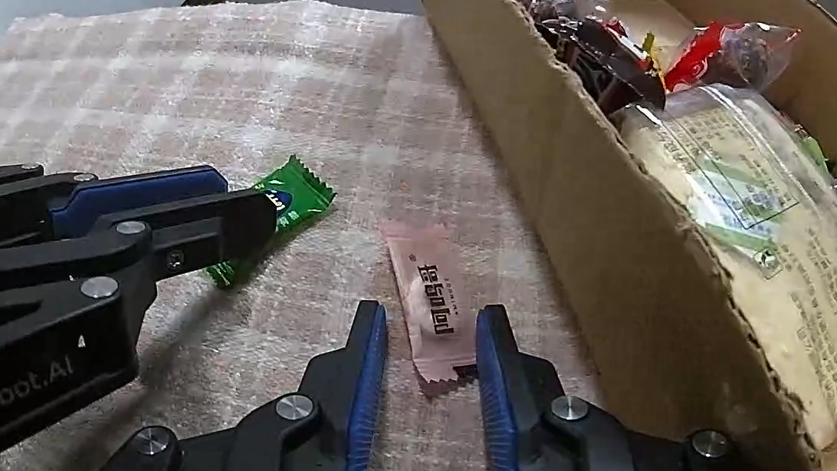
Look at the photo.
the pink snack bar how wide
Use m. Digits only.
0.017
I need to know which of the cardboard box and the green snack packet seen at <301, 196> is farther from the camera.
green snack packet
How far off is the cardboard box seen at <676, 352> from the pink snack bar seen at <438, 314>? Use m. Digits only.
0.066
